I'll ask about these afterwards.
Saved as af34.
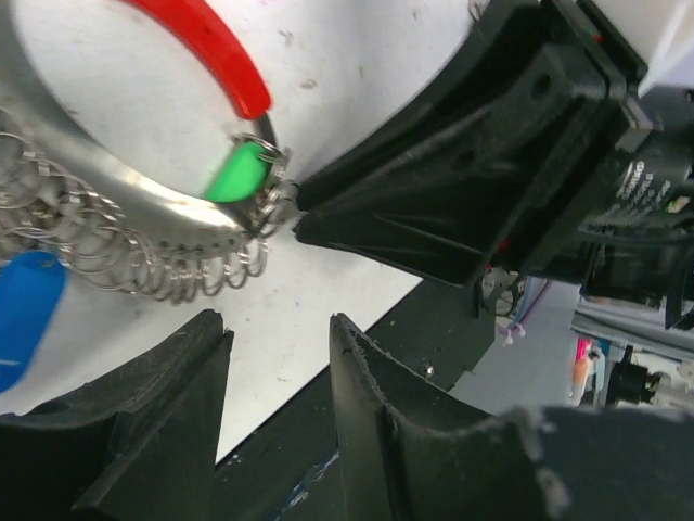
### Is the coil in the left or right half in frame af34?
Left.

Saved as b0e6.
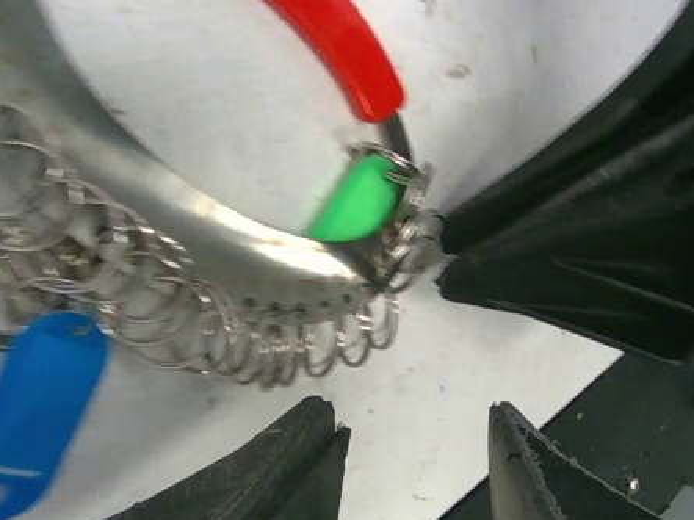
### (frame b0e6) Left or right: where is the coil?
Left.

